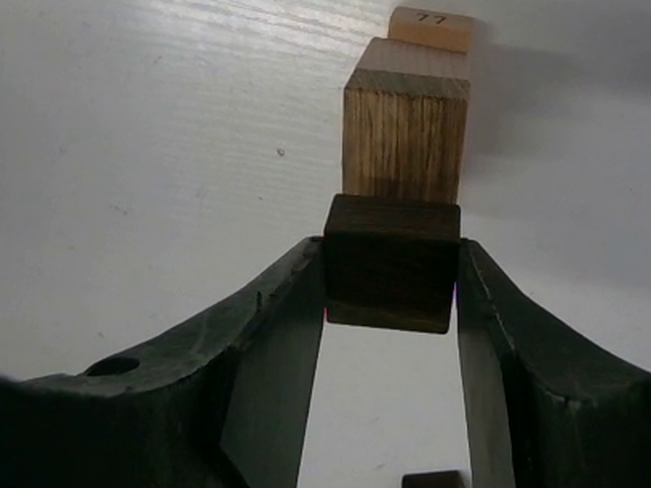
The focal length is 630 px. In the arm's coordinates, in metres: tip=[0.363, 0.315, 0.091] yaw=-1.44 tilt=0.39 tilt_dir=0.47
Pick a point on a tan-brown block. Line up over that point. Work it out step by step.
Tan-brown block: at (411, 26)
Going straight down, the gripper lands at: (390, 254)
Error right in the image: about -0.003 m
Error up in the image: about 0.038 m
Image right, in the arm's axes = (cos(yaw), sin(yaw)) = (cos(-1.44), sin(-1.44)) = (0.130, -0.991)
Image up, in the arm's axes = (-sin(yaw), cos(yaw)) = (0.991, 0.130)
Move = error right * image right + error up * image up = -0.003 * (0.130, -0.991) + 0.038 * (0.991, 0.130) = (0.037, 0.008) m
Goal = tip + move = (0.363, 0.315) + (0.037, 0.008) = (0.400, 0.323) m
Distance to move = sqrt(0.037^2 + 0.008^2) = 0.038 m
Lined up already (within 0.02 m)? 0.038 >= 0.02, so no
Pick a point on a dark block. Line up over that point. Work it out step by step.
Dark block: at (391, 250)
Going straight down, the gripper lands at: (390, 254)
Error right in the image: about 0.002 m
Error up in the image: about 0.006 m
Image right, in the arm's axes = (cos(yaw), sin(yaw)) = (cos(-1.44), sin(-1.44)) = (0.130, -0.991)
Image up, in the arm's axes = (-sin(yaw), cos(yaw)) = (0.991, 0.130)
Move = error right * image right + error up * image up = 0.002 * (0.130, -0.991) + 0.006 * (0.991, 0.130) = (0.006, -0.001) m
Goal = tip + move = (0.363, 0.315) + (0.006, -0.001) = (0.369, 0.314) m
Distance to move = sqrt(0.006^2 + (-0.001)^2) = 0.006 m
Lined up already (within 0.02 m)? 0.006 < 0.02, so yes
